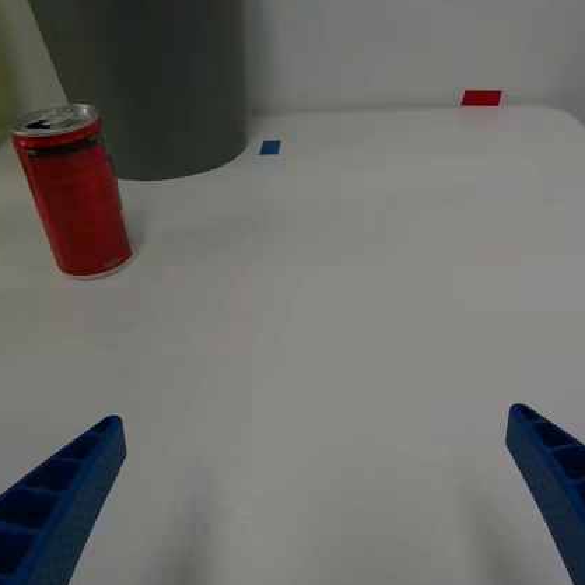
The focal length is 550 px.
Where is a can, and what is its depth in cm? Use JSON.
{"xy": [74, 189], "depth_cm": 33.2}
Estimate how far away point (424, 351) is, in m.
0.300
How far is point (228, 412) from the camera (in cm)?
27.0
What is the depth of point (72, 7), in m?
0.412
